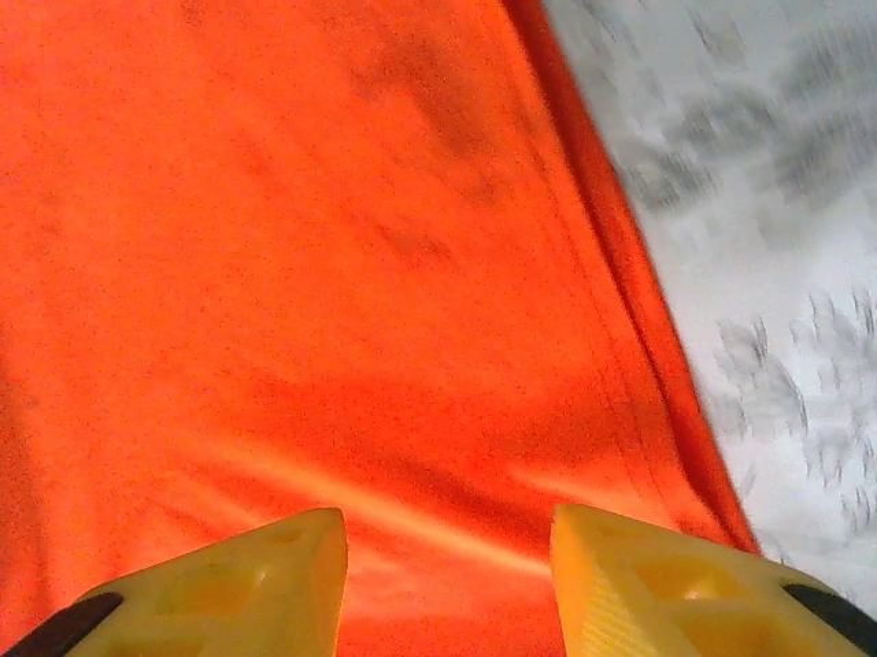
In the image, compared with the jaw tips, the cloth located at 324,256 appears higher.
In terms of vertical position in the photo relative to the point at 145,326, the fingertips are further down.
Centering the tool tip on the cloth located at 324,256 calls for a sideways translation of 4 cm left.
